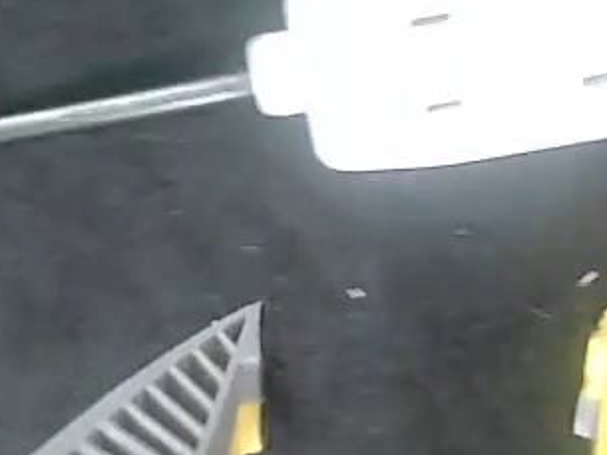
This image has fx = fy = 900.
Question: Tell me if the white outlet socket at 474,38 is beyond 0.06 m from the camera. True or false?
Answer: True

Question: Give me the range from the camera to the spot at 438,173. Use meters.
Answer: Approx. 0.148 m

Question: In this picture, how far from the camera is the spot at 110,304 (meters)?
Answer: Approx. 0.162 m

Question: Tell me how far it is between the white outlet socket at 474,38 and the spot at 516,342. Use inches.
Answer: Approx. 2.4 in

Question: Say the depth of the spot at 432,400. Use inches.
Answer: Approx. 6.4 in

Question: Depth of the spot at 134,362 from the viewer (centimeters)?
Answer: Approx. 16.6 cm

